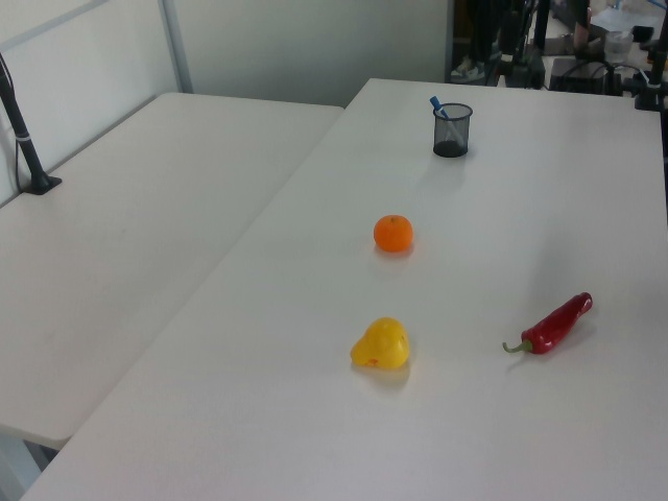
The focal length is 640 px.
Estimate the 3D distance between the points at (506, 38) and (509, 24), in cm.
3.7
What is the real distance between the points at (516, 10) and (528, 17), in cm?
2.7
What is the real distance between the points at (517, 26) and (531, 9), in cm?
7.9
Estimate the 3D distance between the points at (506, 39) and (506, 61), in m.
0.033
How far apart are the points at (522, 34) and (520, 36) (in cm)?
0.3
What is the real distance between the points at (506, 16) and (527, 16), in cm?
5.5
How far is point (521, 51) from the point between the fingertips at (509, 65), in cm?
4.6
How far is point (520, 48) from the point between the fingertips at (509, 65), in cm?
4.7
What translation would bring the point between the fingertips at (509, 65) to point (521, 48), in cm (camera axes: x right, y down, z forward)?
2.5, -3.4, 2.0
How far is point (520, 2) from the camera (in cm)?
97.5
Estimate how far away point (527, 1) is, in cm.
97.2
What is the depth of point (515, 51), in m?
0.985
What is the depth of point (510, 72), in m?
1.027
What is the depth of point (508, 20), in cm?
96.6
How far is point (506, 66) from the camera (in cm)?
101.7
